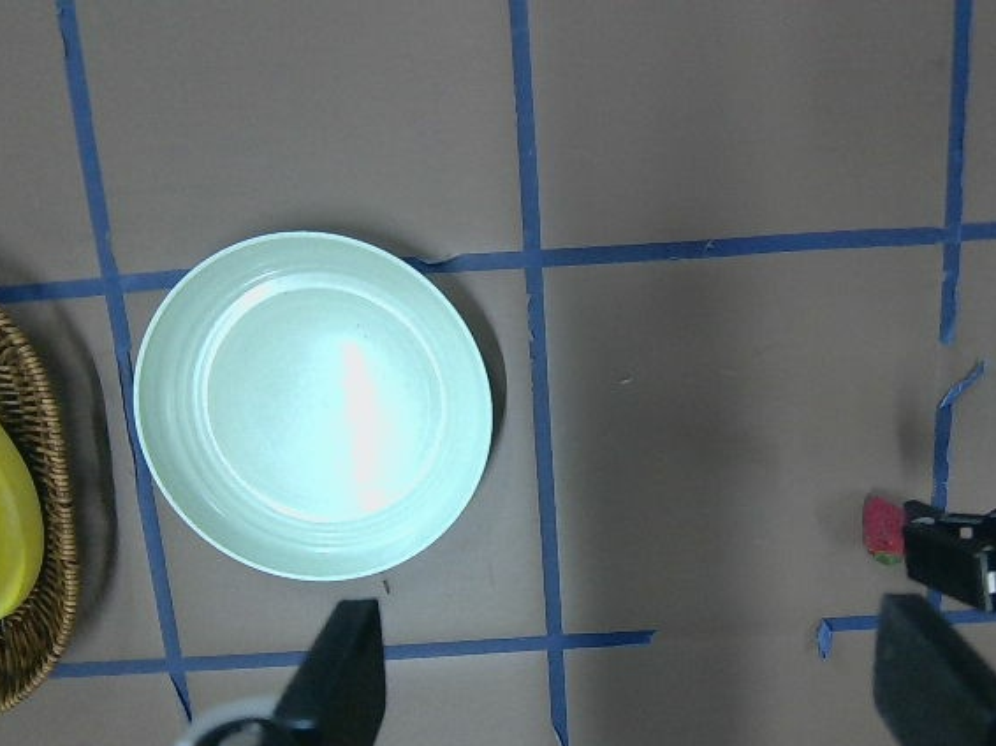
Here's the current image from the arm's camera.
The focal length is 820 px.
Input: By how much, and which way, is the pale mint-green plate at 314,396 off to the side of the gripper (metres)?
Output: left by 0.165
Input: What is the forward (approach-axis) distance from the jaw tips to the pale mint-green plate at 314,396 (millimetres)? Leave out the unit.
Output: 316
